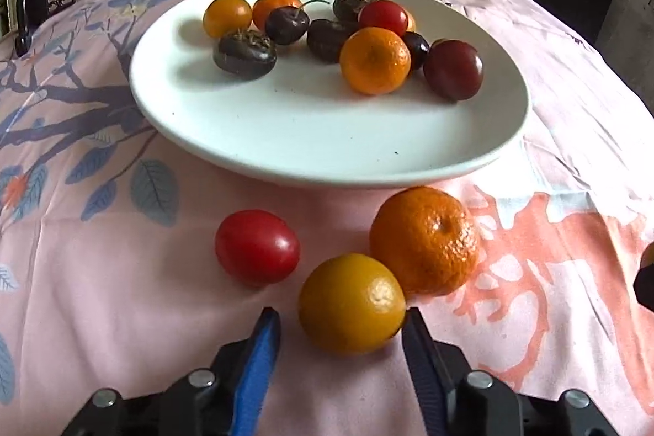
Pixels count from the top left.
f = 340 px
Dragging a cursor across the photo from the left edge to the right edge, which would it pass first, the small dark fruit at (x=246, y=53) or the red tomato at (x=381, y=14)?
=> The small dark fruit.
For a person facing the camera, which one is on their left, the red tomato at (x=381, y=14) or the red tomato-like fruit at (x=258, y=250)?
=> The red tomato.
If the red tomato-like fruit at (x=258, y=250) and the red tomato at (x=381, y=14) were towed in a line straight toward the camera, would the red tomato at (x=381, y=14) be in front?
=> No.
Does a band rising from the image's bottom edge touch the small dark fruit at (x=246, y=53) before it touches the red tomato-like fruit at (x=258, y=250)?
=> No.
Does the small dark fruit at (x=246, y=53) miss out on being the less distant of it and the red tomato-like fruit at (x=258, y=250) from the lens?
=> Yes.
